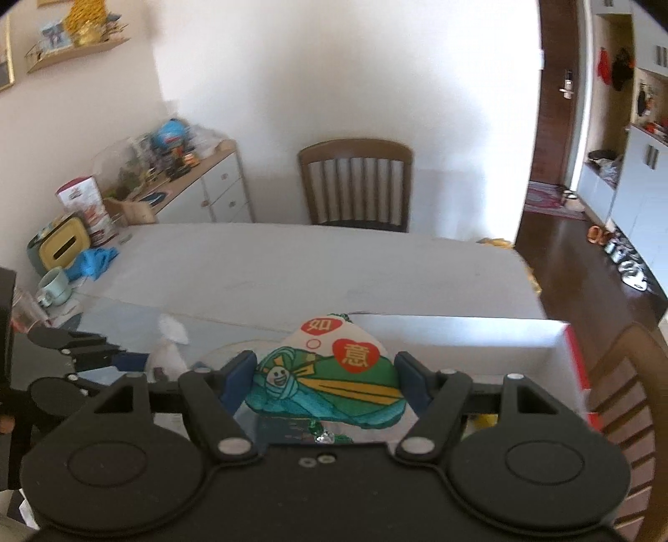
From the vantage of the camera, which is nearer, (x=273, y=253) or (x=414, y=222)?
(x=273, y=253)

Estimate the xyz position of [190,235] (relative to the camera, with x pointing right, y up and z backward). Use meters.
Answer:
(-0.351, 0.127, -0.739)

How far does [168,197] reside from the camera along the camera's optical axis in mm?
924

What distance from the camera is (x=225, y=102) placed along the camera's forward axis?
1.138 meters

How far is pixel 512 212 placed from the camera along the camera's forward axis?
1187mm

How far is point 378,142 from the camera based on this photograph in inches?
42.09

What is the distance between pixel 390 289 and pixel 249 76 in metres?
1.100

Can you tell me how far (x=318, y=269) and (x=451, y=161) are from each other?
35.05 inches

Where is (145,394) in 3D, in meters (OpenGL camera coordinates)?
(-0.051, -0.031, -0.072)

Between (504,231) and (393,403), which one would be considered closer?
(393,403)

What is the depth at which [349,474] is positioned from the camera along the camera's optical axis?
0.164 ft

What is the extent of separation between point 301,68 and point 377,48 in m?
0.305

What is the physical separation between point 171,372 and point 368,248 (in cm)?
46.1

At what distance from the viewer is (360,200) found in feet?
4.156

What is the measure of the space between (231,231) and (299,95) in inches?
28.67

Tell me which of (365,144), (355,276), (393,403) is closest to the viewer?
(393,403)

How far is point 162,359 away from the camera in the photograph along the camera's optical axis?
0.229 meters

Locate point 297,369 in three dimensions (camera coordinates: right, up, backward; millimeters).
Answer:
(-12, -35, -125)

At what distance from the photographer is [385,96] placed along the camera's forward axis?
1.012 meters

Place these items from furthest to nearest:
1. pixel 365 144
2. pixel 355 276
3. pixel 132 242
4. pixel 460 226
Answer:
1. pixel 460 226
2. pixel 365 144
3. pixel 132 242
4. pixel 355 276

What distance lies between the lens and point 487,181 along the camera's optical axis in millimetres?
1133

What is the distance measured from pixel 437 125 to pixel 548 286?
116.2cm

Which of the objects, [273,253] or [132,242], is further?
[132,242]
